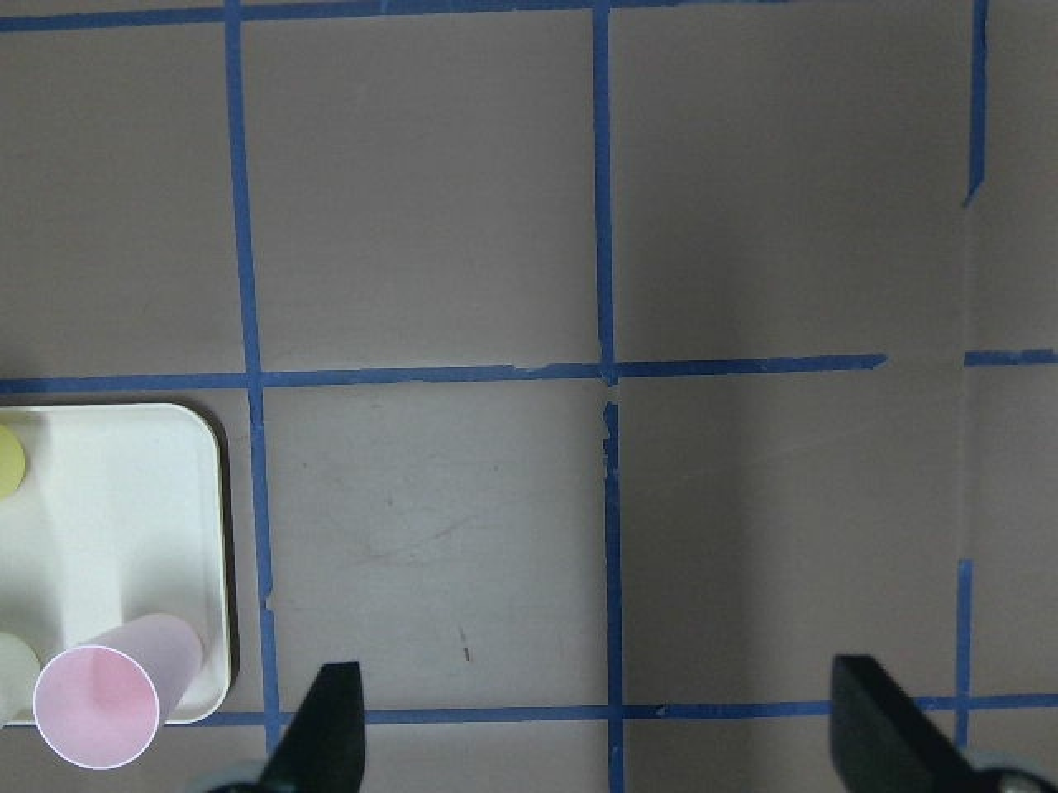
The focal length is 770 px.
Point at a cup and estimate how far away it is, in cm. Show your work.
Position in the image: (104, 694)
Opposite edges: (66, 650), (166, 718)
Span in pixels = sqrt((166 - 66)**2 + (718 - 650)**2) = 121 px
True span ~ 7.3 cm
Distance from the camera = focal length * true span / span in pixels = 770 * 7.3 / 121 = 46.5 cm
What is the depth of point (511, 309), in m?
0.51
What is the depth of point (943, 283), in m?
0.51
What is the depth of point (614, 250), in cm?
50.9
